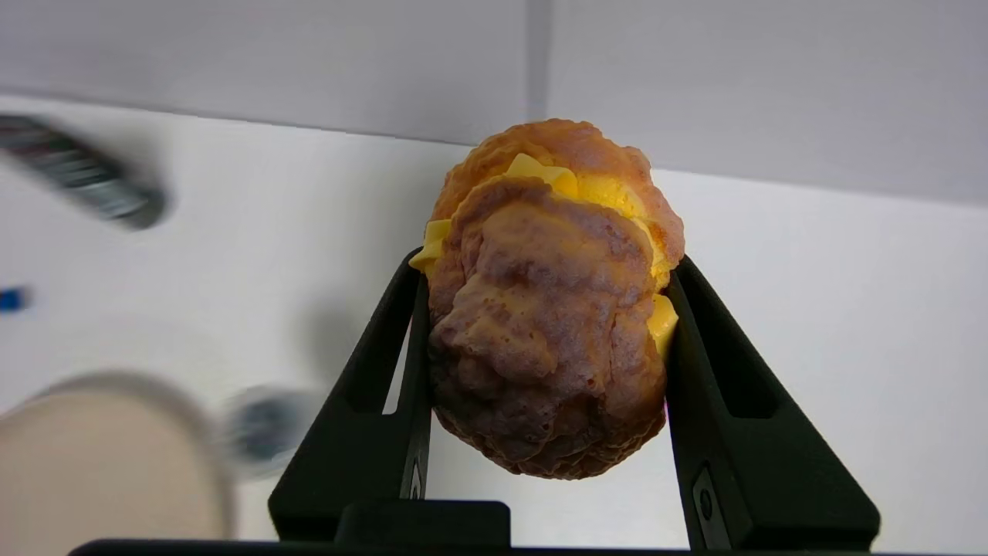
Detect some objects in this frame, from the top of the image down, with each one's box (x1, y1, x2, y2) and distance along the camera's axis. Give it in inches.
- small blue object: [0, 288, 25, 313], 15.4 in
- small clear round container: [222, 386, 318, 477], 14.2 in
- beige round plate: [0, 388, 229, 556], 13.9 in
- small blue object: [235, 398, 299, 462], 14.2 in

